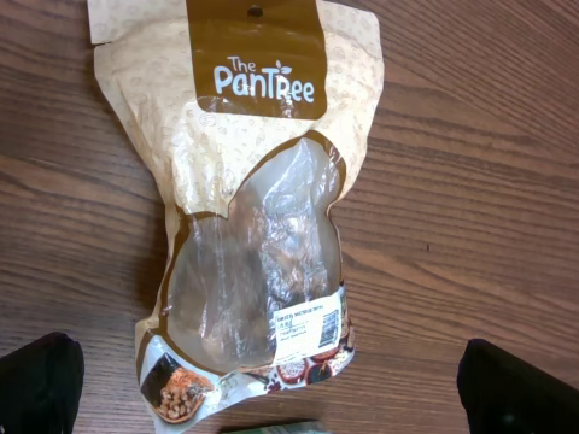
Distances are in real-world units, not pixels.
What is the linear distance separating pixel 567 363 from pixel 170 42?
45.2cm

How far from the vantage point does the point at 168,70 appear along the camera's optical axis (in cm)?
16.7

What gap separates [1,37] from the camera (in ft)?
0.559

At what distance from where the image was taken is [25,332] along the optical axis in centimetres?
19.4

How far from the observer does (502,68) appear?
0.298m

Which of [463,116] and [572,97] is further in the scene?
[572,97]

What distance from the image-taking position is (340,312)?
0.232 metres

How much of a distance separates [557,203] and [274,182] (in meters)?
0.285

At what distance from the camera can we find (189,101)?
6.61 inches

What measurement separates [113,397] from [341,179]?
0.181 m

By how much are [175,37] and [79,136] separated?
0.230ft

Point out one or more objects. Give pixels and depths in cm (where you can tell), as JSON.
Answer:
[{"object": "small green packet", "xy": [272, 424]}, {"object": "white barcode label", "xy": [309, 324], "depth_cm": 21.8}]

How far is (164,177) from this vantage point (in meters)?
0.176

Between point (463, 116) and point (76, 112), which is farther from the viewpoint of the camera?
point (463, 116)

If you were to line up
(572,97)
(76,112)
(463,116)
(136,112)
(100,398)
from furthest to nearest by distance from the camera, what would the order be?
(572,97) > (463,116) > (100,398) > (76,112) > (136,112)

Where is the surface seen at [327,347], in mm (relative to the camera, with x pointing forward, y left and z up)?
(230, -22, -76)

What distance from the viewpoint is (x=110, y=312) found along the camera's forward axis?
21.0 cm

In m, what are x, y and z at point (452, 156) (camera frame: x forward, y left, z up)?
(0.292, -0.119, 0.044)
